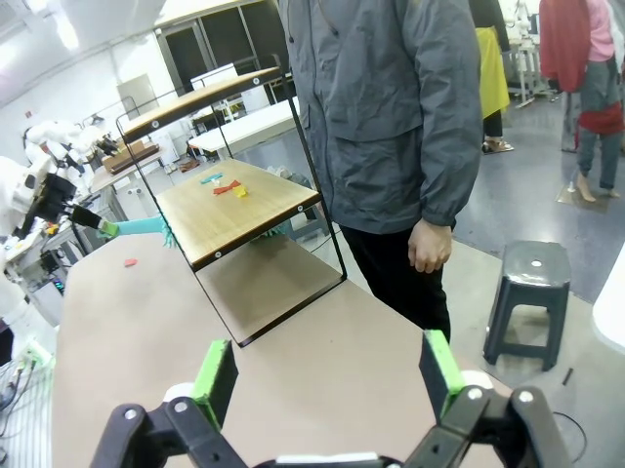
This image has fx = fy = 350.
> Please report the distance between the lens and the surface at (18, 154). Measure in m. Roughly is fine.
about 3.9 meters
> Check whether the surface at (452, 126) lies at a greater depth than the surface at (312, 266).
no
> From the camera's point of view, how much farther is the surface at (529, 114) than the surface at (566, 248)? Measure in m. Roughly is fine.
about 1.7 meters
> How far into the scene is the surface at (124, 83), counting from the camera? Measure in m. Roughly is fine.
about 4.9 meters
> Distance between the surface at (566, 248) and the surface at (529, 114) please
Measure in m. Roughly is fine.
about 2.5 meters
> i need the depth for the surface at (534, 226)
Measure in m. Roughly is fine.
about 1.7 meters
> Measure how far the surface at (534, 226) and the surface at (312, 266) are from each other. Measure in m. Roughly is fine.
about 1.7 meters
